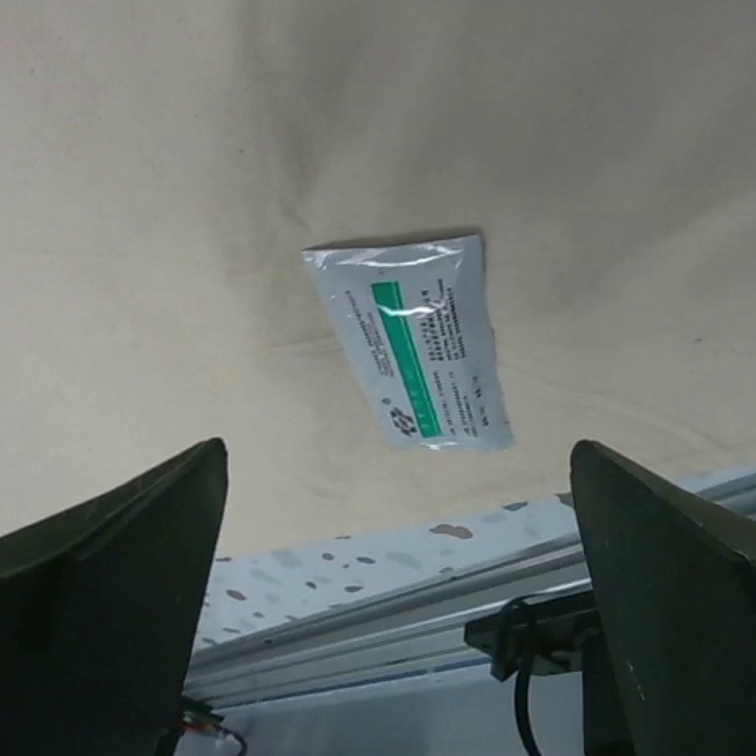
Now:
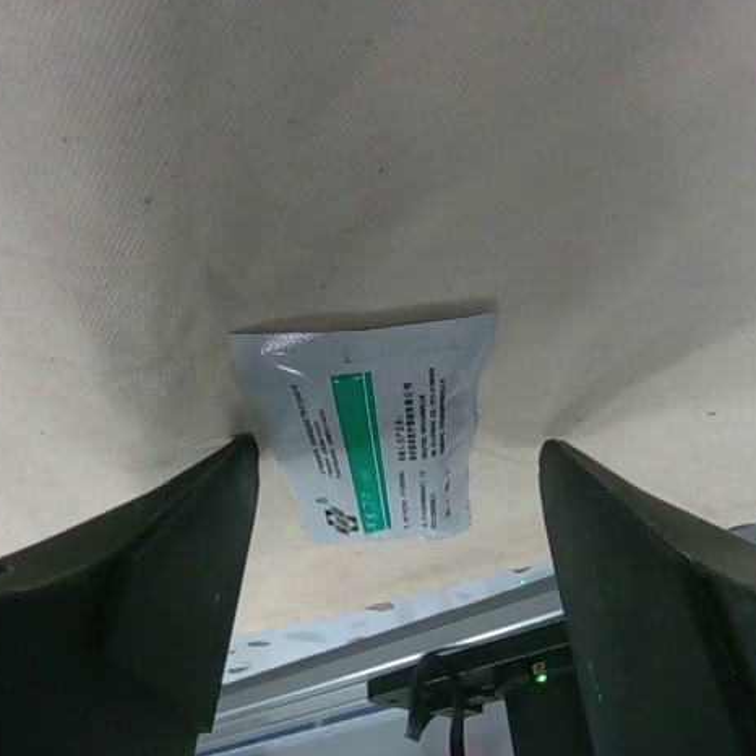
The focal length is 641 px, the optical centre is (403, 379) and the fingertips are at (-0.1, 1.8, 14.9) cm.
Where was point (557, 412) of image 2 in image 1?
[558, 329]
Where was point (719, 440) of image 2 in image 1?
[716, 369]
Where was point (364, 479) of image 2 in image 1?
[409, 378]
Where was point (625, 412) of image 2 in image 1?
[618, 334]
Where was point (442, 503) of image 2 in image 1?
[476, 408]
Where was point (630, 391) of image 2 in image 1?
[615, 312]
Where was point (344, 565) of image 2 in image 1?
[416, 473]
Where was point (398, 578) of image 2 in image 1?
[462, 493]
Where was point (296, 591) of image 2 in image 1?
[381, 496]
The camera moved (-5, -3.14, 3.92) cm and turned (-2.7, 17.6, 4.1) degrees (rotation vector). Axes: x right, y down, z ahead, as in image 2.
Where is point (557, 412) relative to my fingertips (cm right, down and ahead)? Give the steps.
Same point in image 1: (558, 329)
Lens distortion: small
With the camera's turn undone = (558, 329) rotated by (2.7, -17.6, -4.1) degrees = (354, 296)
Shift in x = 354 − 557 = -203 px
Pixels from centre = 354 − 403 = -49 px
Depth = (focal length × move right − pixels from centre × move ahead) ÷ shift = (641 × (-5) − (-49) × 3.92) ÷ (-203) = (-3205 − (-192.08)) ÷ (-203) = -3012.92 ÷ (-203) = 14.8 cm
Right of the camera = (x − centre x) × depth ÷ focal length = (557 − 403) × 14.8 ÷ 641 = 3.6 cm
Down from the camera = (y − centre y) × depth ÷ focal length = (412 − 379) × 14.8 ÷ 641 = 0.8 cm
Offset = (right, down, depth) − fingertips = (3.6, 0.8, 14.8) − (-0.1, 1.8, 14.9) = (3.7, -1.0, -0.1) cm
If I closed now, would that point be between the fingertips? maybe
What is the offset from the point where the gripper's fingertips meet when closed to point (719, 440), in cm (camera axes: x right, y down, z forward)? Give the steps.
Same point in image 1: (716, 369)
Lens distortion: small
With the camera's turn undone = (716, 369) rotated by (2.7, -17.6, -4.1) degrees = (496, 327)
Shift in x = 496 − 719 = -223 px
Pixels from centre = 496 − 403 = 93 px
Depth = (focal length × move right − pixels from centre × move ahead) ÷ shift = (641 × (-5) − 93 × 3.92) ÷ (-223) = (-3205 − 364.56) ÷ (-223) = -3569.56 ÷ (-223) = 16.0 cm
Right of the camera = (x − centre x) × depth ÷ focal length = (719 − 403) × 16.0 ÷ 641 = 7.9 cm
Down from the camera = (y − centre y) × depth ÷ focal length = (440 − 379) × 16.0 ÷ 641 = 1.5 cm
Offset = (right, down, depth) − fingertips = (7.9, 1.5, 16.0) − (-0.1, 1.8, 14.9) = (8.0, -0.3, 1.1) cm
If I closed now, would that point be between the fingertips? no
